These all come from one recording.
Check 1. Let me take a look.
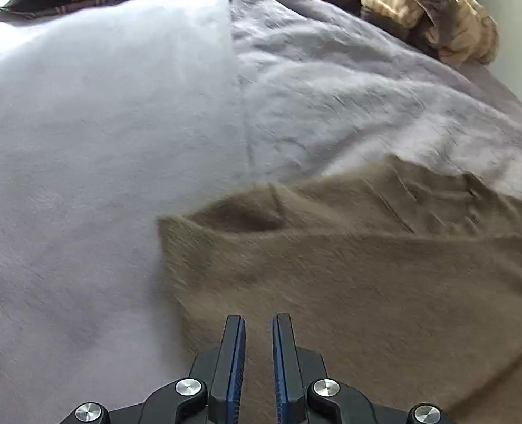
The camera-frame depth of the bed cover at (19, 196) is 17.9cm.
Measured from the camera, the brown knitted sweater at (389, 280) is 19.7cm away.
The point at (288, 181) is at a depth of 25.1cm.
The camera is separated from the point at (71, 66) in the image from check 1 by 27.2cm.
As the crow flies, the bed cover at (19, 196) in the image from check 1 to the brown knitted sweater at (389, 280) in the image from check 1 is 25.7cm.
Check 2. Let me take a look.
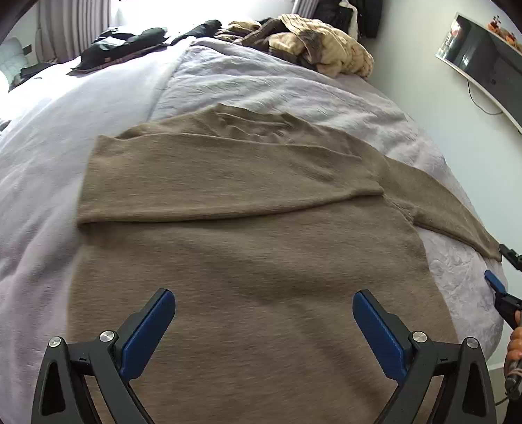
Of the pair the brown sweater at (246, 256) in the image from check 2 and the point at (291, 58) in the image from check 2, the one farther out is the point at (291, 58) in the image from check 2.
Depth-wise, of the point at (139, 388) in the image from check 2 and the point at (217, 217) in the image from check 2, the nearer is the point at (139, 388) in the image from check 2.
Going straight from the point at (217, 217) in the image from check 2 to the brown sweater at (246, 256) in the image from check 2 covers 4.9cm.
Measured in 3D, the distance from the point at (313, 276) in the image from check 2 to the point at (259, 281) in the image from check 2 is 5.1cm.
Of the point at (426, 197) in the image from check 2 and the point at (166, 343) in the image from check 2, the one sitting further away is the point at (426, 197) in the image from check 2.
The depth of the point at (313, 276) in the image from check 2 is 18.4cm.
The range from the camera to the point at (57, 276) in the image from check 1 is 16.0cm.
